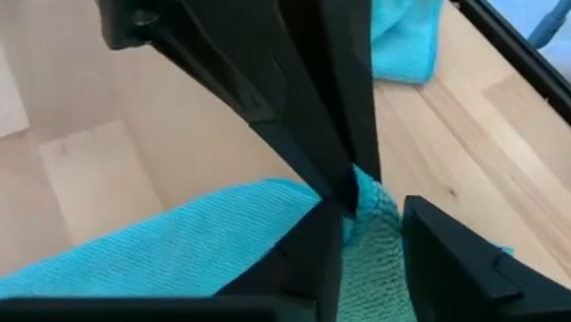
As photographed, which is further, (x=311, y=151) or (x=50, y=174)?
(x=50, y=174)

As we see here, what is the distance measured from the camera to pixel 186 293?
0.744 feet

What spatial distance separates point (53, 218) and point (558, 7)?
90.9cm

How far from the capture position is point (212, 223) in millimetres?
240

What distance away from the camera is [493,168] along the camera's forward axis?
10.95 inches

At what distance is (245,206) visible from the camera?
0.24m

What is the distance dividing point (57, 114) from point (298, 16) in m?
0.22

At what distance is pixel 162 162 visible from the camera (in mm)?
266

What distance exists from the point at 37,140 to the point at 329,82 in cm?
22.1

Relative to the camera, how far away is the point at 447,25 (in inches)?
13.43

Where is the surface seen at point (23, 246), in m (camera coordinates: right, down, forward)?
(-0.134, 0.044, 0.240)

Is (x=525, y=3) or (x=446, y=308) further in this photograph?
(x=525, y=3)

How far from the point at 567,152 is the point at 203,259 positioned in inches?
10.24

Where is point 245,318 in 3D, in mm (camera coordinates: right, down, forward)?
(-3, 13, 36)

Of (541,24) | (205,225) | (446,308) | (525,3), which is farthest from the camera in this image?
(525,3)

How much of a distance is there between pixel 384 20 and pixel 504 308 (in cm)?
28.4

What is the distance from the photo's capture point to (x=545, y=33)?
0.83 meters

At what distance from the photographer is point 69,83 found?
0.29 meters

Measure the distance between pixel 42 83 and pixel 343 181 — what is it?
0.24 meters

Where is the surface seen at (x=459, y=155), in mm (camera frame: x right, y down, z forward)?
(120, -4, 282)

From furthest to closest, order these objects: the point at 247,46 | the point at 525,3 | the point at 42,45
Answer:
the point at 525,3 > the point at 42,45 > the point at 247,46

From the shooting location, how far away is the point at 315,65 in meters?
0.11

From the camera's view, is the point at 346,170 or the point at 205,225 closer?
the point at 346,170
